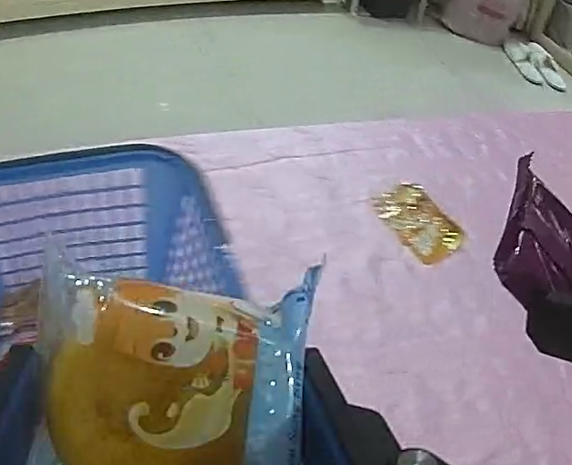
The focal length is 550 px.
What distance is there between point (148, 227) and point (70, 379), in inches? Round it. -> Approximately 12 inches.
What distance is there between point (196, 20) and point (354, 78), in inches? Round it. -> Approximately 20 inches.
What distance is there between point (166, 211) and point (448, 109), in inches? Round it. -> Approximately 53 inches.
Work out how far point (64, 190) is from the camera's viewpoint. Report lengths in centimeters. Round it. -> Approximately 34 centimeters.
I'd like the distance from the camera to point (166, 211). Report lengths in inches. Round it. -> Approximately 15 inches.
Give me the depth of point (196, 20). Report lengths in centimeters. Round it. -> Approximately 159 centimeters.
